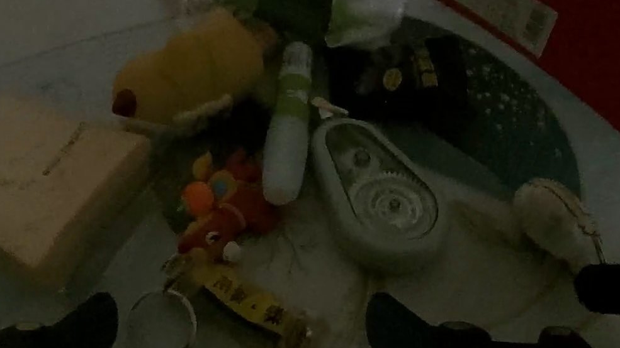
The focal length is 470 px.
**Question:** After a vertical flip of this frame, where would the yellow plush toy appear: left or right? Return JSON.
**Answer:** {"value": "left"}

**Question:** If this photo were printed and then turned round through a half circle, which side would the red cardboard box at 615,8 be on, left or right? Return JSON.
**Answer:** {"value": "left"}

